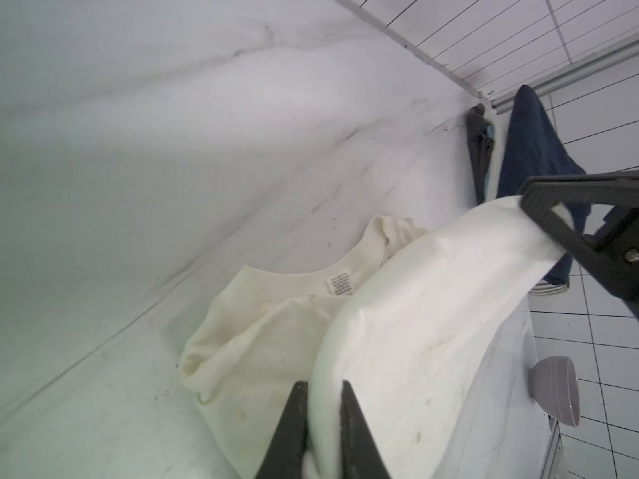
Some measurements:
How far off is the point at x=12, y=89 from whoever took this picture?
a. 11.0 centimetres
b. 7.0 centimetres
a
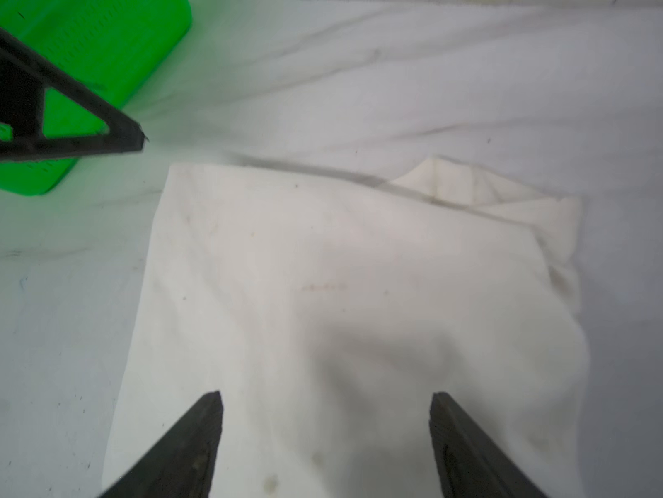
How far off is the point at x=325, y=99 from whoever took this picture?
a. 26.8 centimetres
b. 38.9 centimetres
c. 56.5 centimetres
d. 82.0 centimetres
a
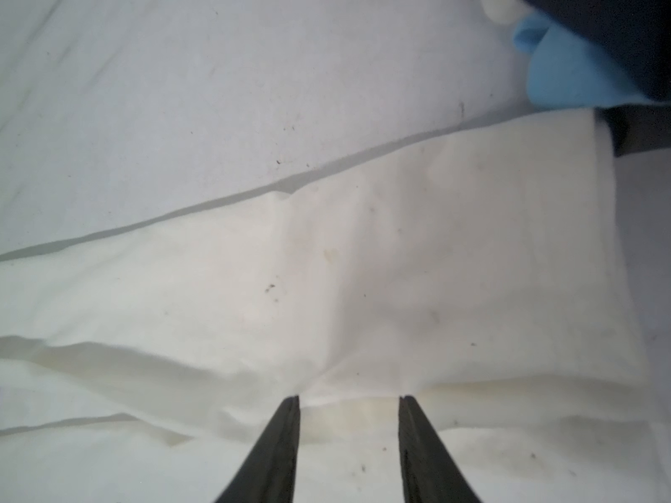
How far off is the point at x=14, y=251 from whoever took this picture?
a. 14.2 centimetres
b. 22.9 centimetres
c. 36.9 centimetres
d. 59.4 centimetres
b
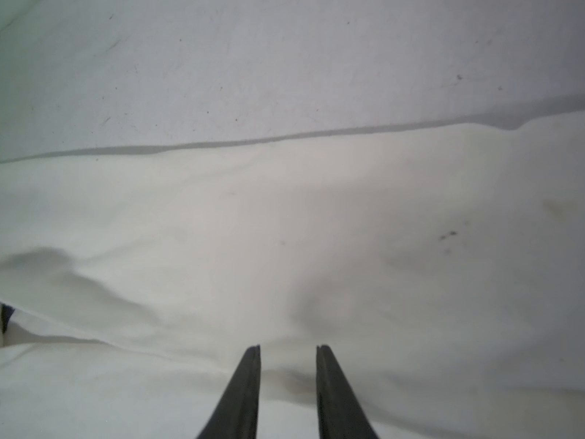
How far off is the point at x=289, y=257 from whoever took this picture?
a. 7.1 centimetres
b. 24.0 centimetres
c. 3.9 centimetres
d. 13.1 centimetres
d
